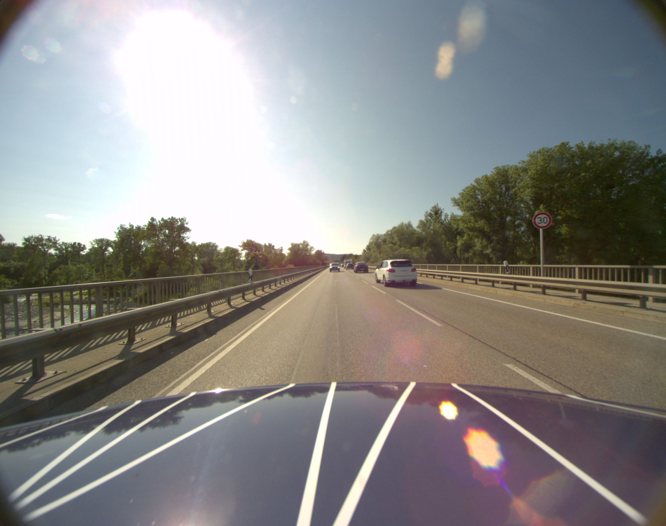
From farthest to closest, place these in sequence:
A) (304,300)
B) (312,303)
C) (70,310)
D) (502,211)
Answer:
(502,211), (304,300), (312,303), (70,310)

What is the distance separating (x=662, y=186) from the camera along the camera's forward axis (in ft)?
155

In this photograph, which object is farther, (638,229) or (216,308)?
(638,229)

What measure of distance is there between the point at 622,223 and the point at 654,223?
30.8 ft

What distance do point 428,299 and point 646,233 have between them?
222ft

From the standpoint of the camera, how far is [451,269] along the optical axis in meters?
17.2

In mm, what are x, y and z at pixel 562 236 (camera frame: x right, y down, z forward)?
(51158, -6421, 52391)

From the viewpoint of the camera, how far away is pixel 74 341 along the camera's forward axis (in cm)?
301

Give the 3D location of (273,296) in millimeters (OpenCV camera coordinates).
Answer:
(-3112, 1552, 11931)

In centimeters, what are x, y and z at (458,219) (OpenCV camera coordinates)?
(4090, -1509, 7686)

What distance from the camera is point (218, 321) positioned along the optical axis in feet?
21.4

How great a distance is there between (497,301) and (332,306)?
6315mm

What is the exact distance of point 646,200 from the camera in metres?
44.6

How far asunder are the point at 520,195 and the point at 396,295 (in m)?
62.7

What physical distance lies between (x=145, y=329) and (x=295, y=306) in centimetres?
540

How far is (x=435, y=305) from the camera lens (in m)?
8.66

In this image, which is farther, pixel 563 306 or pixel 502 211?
pixel 502 211

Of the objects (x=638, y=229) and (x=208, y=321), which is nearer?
(x=208, y=321)

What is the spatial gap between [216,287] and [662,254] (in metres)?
90.9

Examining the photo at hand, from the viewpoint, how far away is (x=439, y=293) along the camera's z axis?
11.4 m

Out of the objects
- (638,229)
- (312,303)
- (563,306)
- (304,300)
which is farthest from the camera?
(638,229)

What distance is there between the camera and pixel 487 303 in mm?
8608

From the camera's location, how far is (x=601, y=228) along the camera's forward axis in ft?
162
